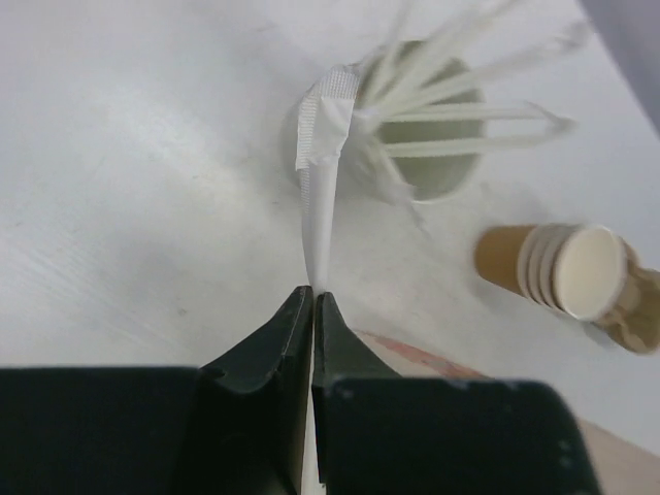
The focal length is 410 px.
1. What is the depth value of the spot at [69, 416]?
Around 31 millimeters.
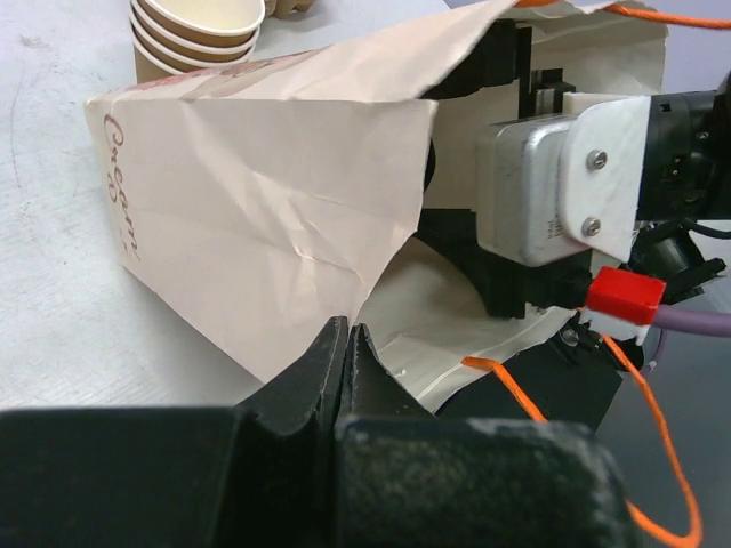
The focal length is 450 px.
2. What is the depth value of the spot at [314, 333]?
Around 162 millimeters.
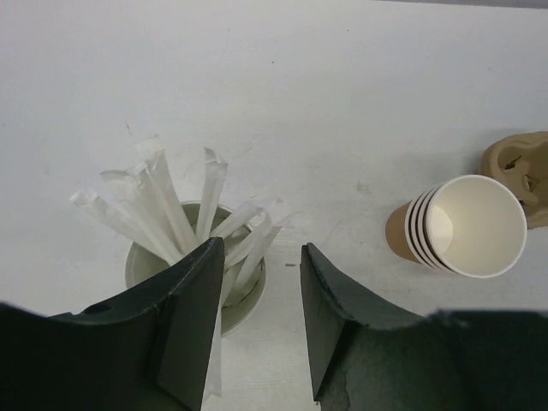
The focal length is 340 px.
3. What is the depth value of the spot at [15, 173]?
Around 403 millimeters.
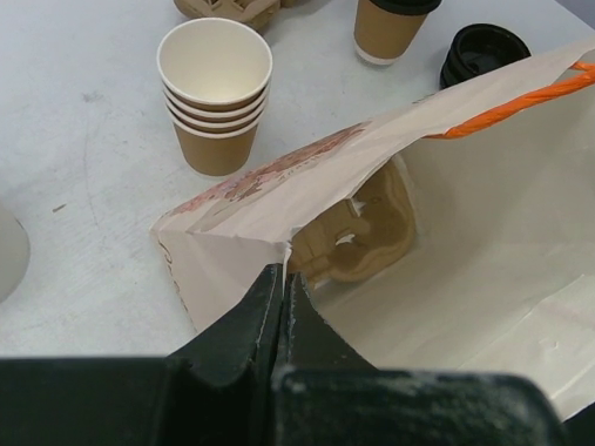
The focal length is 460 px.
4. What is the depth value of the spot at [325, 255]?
Around 372 millimeters.
